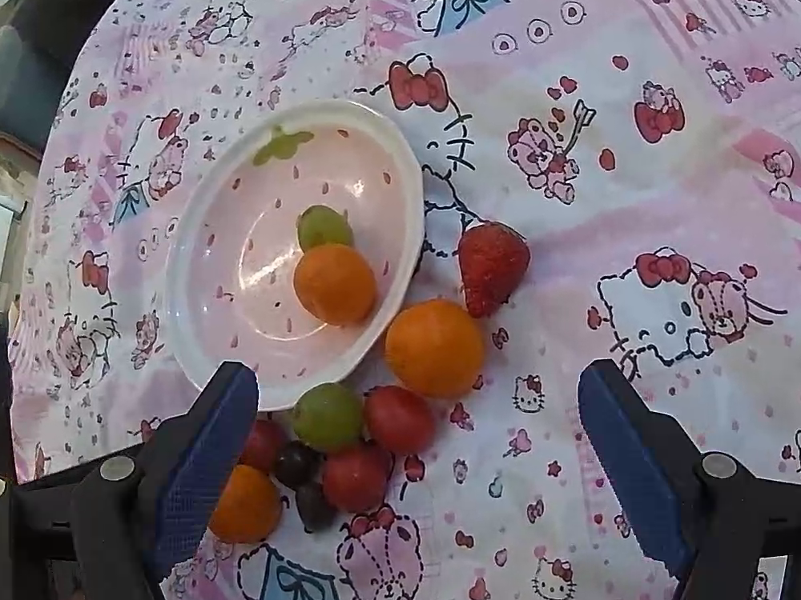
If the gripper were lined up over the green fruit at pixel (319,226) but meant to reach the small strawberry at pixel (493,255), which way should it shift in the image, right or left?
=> Right.
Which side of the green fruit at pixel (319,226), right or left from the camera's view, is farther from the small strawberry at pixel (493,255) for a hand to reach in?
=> Left.
